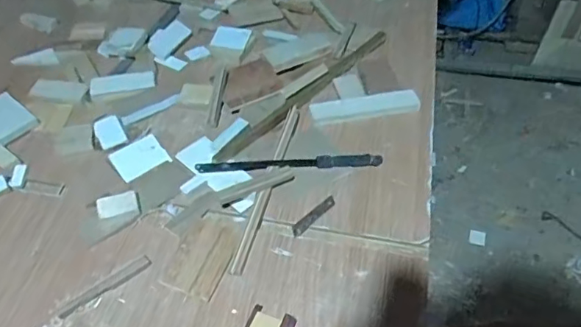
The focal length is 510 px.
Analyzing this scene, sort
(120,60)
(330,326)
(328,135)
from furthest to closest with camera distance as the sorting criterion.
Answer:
1. (120,60)
2. (328,135)
3. (330,326)

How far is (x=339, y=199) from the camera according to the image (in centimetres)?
80.1

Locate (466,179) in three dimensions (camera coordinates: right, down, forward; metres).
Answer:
(0.602, 0.054, 1.732)

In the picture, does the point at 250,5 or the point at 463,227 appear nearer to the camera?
the point at 250,5

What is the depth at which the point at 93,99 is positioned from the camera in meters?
0.933

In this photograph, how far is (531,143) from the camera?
1816 mm

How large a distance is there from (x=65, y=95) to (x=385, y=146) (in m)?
0.586

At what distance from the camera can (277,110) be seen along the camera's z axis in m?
0.901

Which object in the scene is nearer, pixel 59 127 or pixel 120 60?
pixel 59 127

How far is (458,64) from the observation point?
2092mm

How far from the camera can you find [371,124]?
0.892 meters

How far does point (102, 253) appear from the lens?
74.3cm

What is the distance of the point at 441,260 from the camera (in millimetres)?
1548

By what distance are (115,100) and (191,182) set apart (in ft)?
0.870

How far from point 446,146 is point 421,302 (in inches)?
48.14

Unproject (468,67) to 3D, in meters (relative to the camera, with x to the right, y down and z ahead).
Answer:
(0.731, -0.395, 2.088)

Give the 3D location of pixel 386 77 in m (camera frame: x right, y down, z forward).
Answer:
(0.182, -0.162, 0.960)

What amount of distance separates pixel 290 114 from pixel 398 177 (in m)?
0.220

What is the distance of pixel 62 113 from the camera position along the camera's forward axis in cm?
90.2

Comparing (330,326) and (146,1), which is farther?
(146,1)

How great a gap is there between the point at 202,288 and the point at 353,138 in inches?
14.00

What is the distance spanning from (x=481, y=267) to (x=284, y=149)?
96.6cm

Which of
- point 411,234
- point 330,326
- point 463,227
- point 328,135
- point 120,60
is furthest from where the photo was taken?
point 463,227
